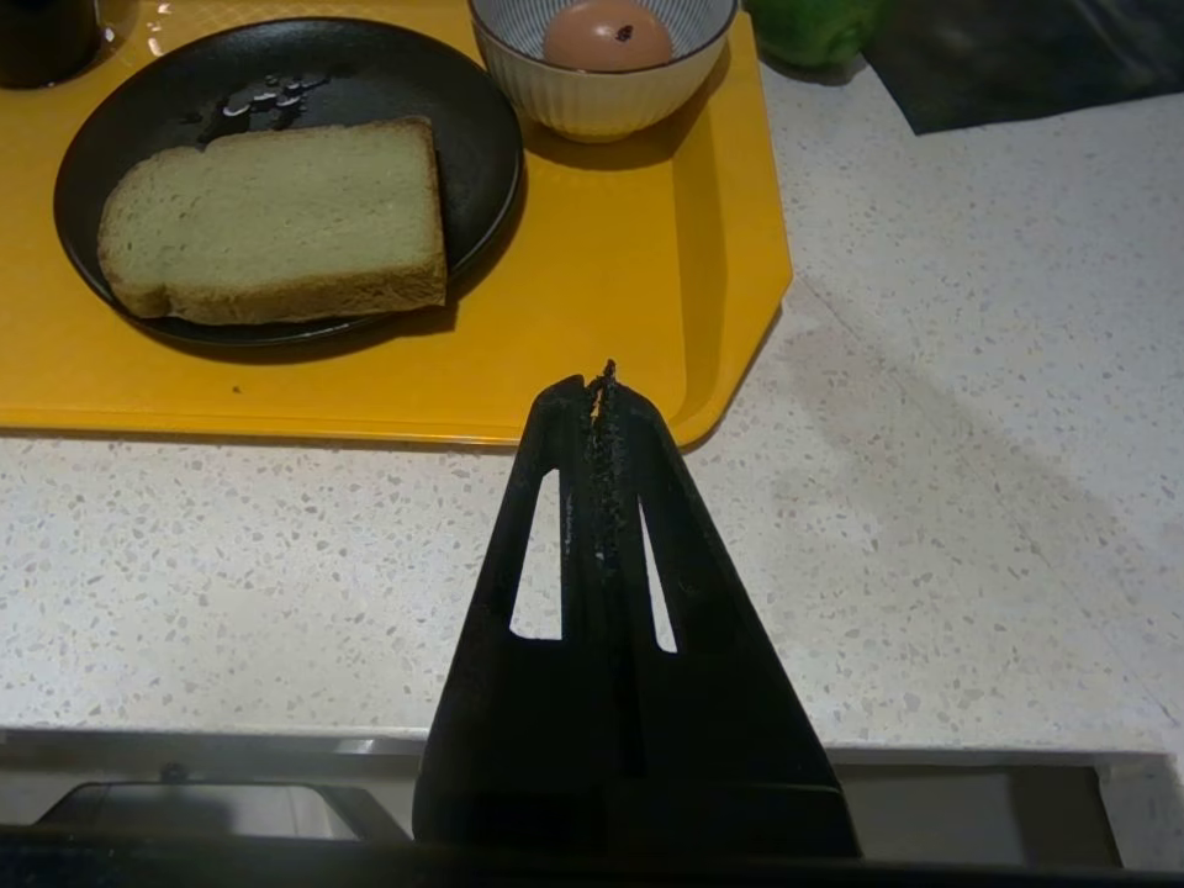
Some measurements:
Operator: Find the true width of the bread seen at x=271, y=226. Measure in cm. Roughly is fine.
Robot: 14 centimetres.
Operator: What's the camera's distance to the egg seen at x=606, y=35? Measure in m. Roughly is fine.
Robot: 0.35 metres.
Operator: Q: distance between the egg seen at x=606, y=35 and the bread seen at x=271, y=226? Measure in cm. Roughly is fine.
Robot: 17 centimetres.
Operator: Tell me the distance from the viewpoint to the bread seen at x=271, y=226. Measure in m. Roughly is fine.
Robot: 0.31 metres.
